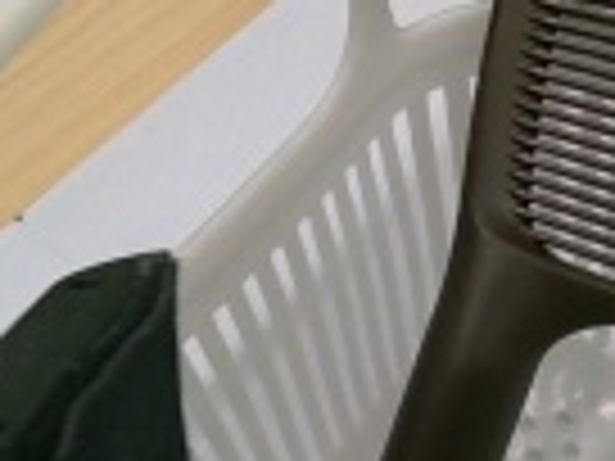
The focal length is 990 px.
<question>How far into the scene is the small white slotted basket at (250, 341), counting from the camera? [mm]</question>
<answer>It's about 166 mm away.</answer>
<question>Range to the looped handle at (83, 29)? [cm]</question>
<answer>It's about 33.8 cm away.</answer>
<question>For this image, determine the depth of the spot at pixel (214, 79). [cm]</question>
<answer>About 30.2 cm.</answer>
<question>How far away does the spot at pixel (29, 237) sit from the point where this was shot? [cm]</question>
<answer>Approximately 27.7 cm.</answer>
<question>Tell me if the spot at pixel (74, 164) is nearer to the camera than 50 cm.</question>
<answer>Yep.</answer>
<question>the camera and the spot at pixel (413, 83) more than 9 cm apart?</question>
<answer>Yep.</answer>
